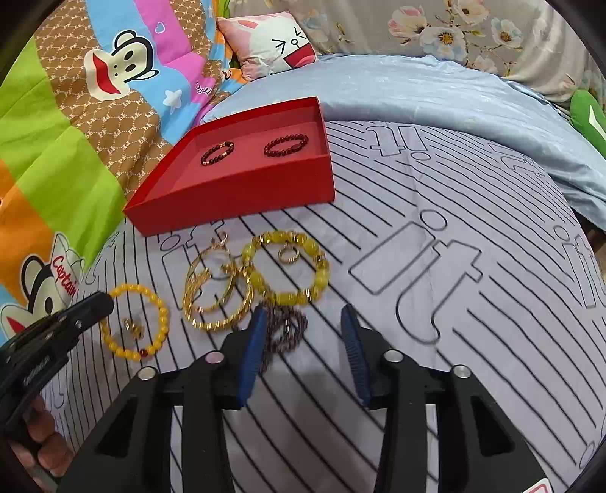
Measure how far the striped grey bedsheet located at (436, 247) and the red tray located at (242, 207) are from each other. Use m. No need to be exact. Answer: 0.18 m
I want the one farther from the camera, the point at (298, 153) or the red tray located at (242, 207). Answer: The point at (298, 153)
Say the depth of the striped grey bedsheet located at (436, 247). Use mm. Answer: 164 mm
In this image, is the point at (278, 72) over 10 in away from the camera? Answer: Yes
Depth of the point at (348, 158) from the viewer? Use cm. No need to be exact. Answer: 26 cm
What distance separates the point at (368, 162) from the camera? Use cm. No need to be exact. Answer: 25 cm
